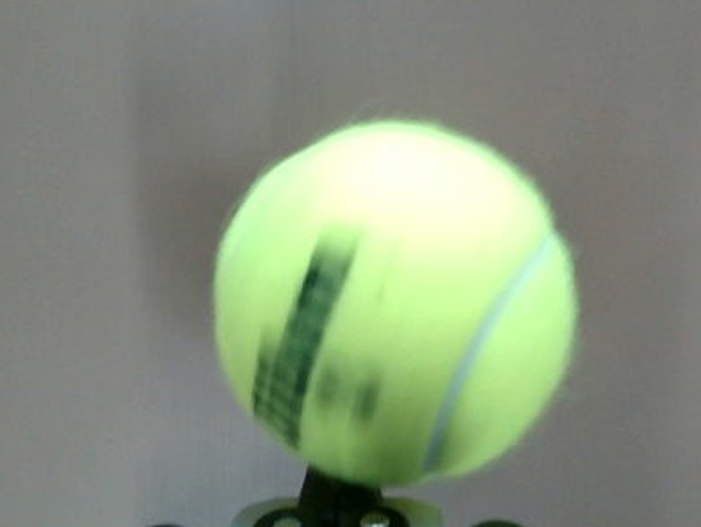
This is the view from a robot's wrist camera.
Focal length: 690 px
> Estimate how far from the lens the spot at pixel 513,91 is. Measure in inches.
6.0 in
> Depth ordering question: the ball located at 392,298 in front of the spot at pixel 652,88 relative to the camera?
yep
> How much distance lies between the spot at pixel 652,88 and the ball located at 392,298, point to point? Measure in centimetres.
8.5 cm
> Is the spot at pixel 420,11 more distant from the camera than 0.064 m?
yep
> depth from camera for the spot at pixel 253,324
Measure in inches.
5.0 in
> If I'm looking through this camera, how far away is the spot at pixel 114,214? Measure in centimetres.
16.0 cm
